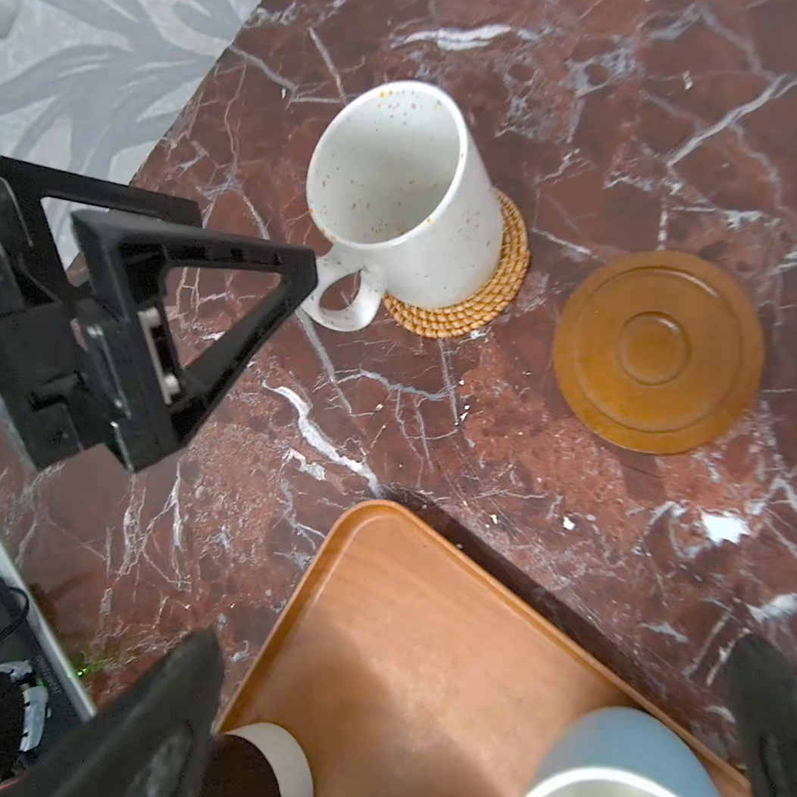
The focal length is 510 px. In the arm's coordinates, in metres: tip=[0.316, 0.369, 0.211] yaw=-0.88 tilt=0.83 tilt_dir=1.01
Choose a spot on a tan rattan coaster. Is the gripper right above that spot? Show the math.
Tan rattan coaster: at (467, 307)
Going straight down, the gripper lands at: (582, 578)
Error right in the image ≈ -0.061 m
Error up in the image ≈ 0.153 m
Image right, in the arm's axes = (cos(yaw), sin(yaw)) = (cos(-0.88), sin(-0.88)) = (0.637, -0.771)
Image up, in the arm's axes = (-sin(yaw), cos(yaw)) = (0.771, 0.637)
Move = error right × image right + error up × image up = -0.061 × (0.637, -0.771) + 0.153 × (0.771, 0.637) = (0.079, 0.144) m
New position = tip + move = (0.316, 0.369) + (0.079, 0.144) = (0.395, 0.513) m
Distance to move = √(0.079² + 0.144²) = 0.164 m
Lined up (within 0.02 m)? 0.164 ≥ 0.02, so no
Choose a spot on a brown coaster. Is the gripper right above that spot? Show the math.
Brown coaster: at (657, 351)
Going straight down, the gripper lands at: (582, 578)
Error right in the image ≈ 0.051 m
Error up in the image ≈ 0.112 m
Image right, in the arm's axes = (cos(yaw), sin(yaw)) = (cos(-0.88), sin(-0.88)) = (0.637, -0.771)
Image up, in the arm's axes = (-sin(yaw), cos(yaw)) = (0.771, 0.637)
Move = error right × image right + error up × image up = 0.051 × (0.637, -0.771) + 0.112 × (0.771, 0.637) = (0.119, 0.032) m
New position = tip + move = (0.316, 0.369) + (0.119, 0.032) = (0.435, 0.401) m
Distance to move = √(0.119² + 0.032²) = 0.123 m
Lined up (within 0.02 m)? 0.123 ≥ 0.02, so no
